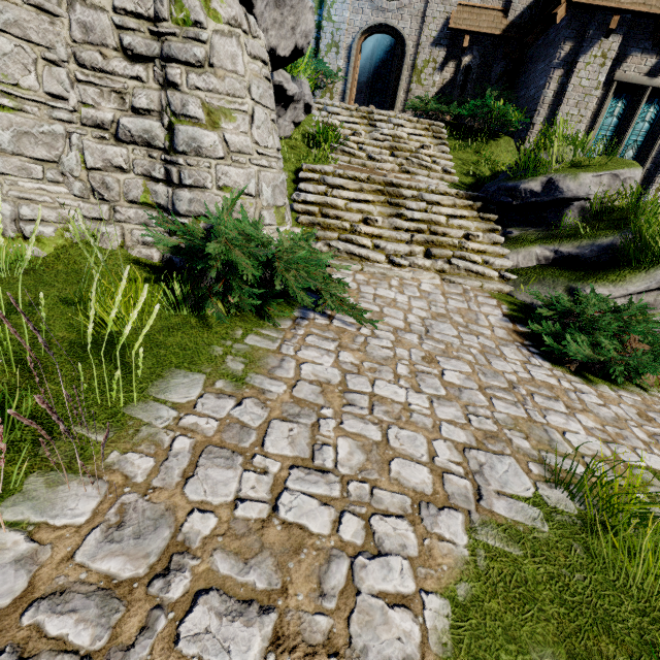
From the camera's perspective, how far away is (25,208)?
425 centimetres

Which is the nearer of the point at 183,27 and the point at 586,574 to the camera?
the point at 586,574

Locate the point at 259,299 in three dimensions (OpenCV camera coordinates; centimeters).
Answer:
(-88, -38, 410)

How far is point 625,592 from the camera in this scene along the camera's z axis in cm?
201

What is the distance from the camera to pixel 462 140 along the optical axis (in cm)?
1120

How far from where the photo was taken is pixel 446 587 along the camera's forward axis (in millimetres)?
1816

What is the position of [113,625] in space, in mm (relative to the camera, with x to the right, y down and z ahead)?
(-900, 1230, 1374)

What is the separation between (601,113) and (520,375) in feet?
37.9

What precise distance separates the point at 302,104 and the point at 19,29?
627 cm

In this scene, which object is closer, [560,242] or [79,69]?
[79,69]

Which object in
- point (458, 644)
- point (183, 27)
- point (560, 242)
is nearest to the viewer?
point (458, 644)

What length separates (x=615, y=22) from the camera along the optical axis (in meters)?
9.30

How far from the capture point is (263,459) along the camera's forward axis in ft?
7.46

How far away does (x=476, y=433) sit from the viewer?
3.07 metres

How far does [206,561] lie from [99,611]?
0.44 meters

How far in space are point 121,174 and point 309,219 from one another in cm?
339

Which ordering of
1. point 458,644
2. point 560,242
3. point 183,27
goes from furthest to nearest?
1. point 560,242
2. point 183,27
3. point 458,644

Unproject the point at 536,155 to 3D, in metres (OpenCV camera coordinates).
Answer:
(4.83, -4.08, 7.71)

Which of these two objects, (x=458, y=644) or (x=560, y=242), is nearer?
(x=458, y=644)

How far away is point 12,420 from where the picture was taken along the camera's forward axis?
213 cm

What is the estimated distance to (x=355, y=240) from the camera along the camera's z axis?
22.0 feet

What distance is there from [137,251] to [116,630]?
14.9ft

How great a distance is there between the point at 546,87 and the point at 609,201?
5853 mm
